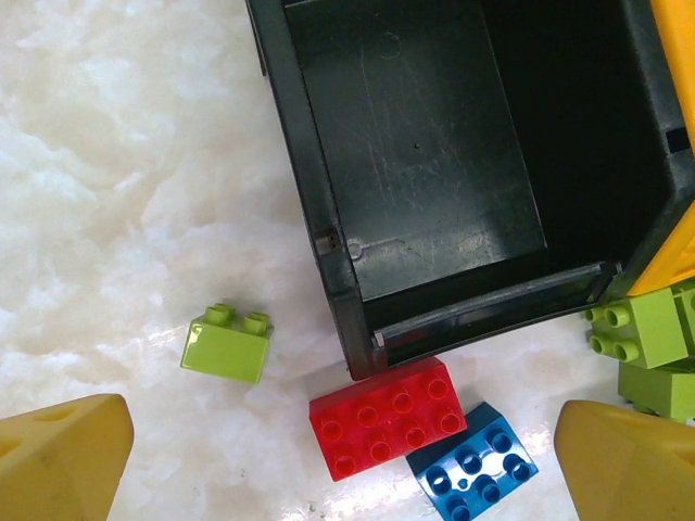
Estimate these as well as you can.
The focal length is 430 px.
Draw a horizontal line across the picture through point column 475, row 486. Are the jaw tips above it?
yes
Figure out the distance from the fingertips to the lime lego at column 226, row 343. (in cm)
8.7 centimetres
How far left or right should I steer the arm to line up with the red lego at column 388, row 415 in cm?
right 1.9 centimetres
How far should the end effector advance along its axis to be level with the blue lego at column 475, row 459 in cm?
6.2 centimetres
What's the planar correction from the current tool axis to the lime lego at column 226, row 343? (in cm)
left 4.6 centimetres; down 3.0 centimetres
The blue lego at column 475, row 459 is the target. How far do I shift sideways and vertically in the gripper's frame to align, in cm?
right 5.8 centimetres; down 8.8 centimetres
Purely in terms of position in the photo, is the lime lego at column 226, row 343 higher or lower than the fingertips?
higher
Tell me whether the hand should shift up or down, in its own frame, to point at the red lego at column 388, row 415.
down
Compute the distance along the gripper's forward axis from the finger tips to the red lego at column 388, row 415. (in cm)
6.8 centimetres
